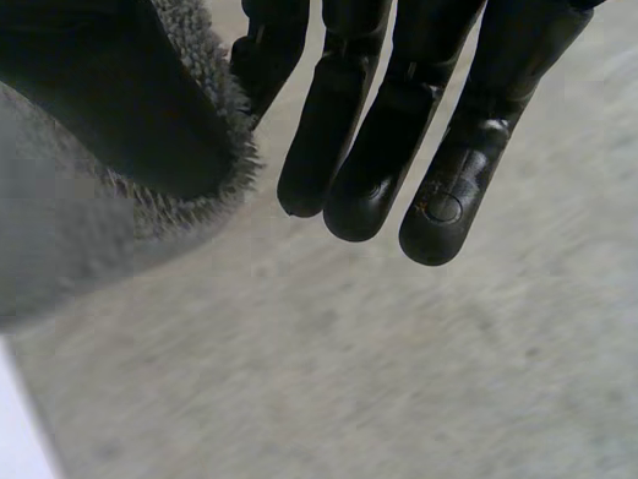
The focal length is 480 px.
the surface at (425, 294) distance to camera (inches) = 24.5
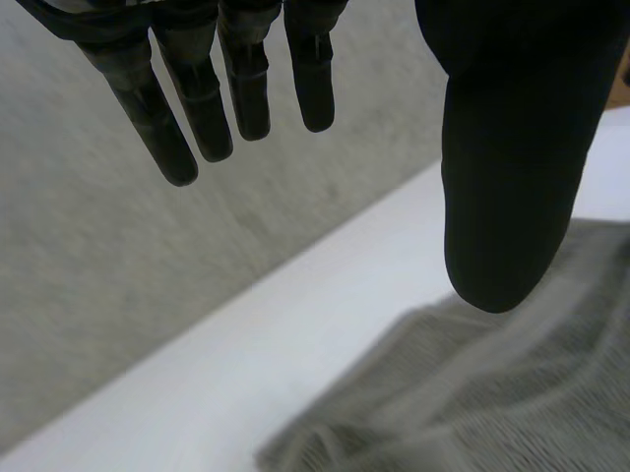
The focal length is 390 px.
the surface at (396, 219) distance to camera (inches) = 27.0
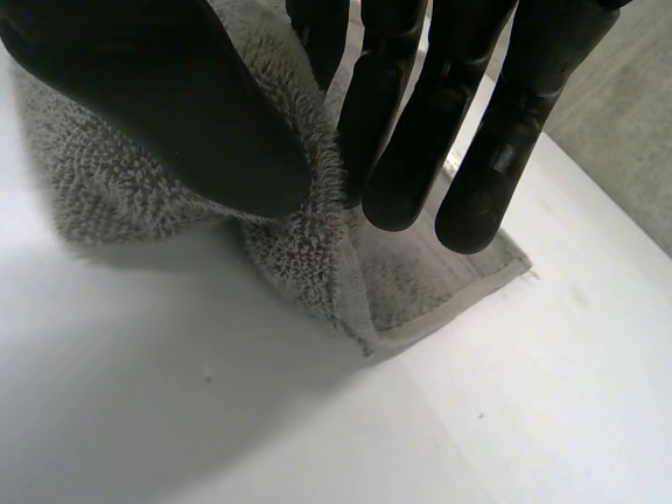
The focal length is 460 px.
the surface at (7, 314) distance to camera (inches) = 4.9
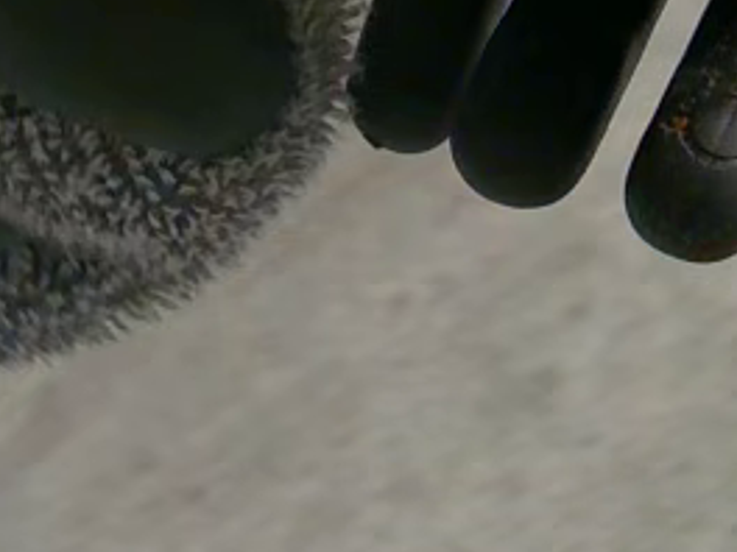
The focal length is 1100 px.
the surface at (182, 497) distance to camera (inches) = 29.0
